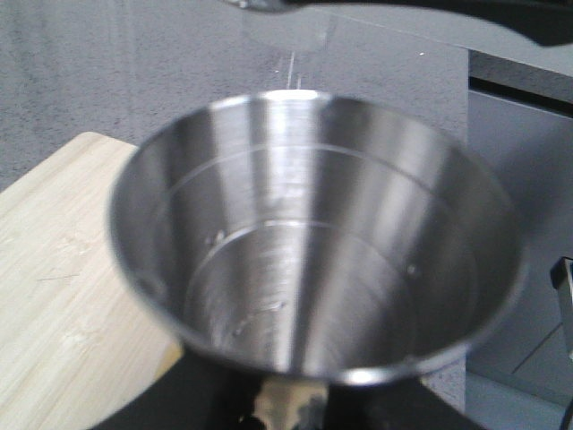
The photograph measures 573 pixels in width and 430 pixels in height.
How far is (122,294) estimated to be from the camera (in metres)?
0.242

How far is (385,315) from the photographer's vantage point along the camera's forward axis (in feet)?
0.428

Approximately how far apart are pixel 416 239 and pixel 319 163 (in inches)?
1.39

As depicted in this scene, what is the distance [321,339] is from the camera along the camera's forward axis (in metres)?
0.142

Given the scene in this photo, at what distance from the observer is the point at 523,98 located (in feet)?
2.210

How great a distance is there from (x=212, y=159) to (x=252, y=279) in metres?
0.043

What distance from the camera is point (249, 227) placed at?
5.37 inches

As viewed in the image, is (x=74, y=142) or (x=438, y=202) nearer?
(x=438, y=202)

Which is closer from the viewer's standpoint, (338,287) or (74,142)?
(338,287)

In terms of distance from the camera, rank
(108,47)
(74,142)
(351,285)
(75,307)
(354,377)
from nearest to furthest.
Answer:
(354,377) → (351,285) → (75,307) → (74,142) → (108,47)

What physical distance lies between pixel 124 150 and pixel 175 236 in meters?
0.246

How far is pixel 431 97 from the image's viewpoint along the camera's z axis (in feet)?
1.733

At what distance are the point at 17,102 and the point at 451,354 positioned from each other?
428mm

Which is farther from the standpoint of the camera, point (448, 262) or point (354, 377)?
point (448, 262)

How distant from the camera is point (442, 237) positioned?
11.5 centimetres

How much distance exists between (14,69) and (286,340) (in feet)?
1.400

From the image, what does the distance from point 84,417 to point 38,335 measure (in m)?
0.050

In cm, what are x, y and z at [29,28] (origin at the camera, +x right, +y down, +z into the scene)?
(-29.2, -19.1, 50.4)

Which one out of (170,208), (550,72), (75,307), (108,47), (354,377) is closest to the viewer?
(354,377)

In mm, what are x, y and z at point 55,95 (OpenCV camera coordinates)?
(-213, -94, 411)

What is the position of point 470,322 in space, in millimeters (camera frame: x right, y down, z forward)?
(39, 27, 96)

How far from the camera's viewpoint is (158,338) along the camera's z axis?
0.740ft

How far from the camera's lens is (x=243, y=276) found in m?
0.138
